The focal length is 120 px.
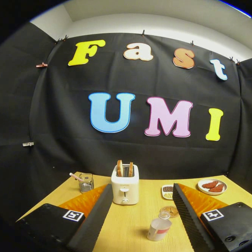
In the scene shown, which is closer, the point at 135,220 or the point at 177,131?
the point at 135,220

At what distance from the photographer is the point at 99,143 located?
2.702 feet

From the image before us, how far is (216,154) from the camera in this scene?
0.831 metres

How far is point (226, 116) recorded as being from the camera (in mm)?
828

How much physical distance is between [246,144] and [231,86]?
670 mm

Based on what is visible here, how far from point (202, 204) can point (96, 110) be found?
82.4 centimetres

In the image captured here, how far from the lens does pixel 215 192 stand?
0.456m

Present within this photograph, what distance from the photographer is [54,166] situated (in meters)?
0.815

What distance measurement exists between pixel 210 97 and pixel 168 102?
398mm

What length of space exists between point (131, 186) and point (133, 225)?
0.196 m

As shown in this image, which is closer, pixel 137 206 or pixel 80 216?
pixel 80 216

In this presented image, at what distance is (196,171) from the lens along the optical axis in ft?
2.717

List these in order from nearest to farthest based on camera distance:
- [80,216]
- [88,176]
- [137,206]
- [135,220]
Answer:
1. [80,216]
2. [135,220]
3. [137,206]
4. [88,176]

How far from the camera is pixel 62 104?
819 millimetres

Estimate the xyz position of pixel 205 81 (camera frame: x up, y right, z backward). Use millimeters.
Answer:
(456, 645, -828)

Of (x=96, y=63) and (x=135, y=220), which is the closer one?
(x=135, y=220)

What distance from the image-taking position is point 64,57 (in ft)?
2.706

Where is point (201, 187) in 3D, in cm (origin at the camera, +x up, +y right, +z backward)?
(-41.4, 42.8, -54.4)

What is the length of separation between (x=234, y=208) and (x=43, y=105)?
1.103 meters

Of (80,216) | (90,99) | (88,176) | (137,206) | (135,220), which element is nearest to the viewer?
(80,216)

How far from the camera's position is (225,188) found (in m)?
0.452

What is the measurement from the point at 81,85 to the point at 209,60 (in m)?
1.155

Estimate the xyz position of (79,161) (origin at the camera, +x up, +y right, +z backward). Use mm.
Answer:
(-278, -340, -820)
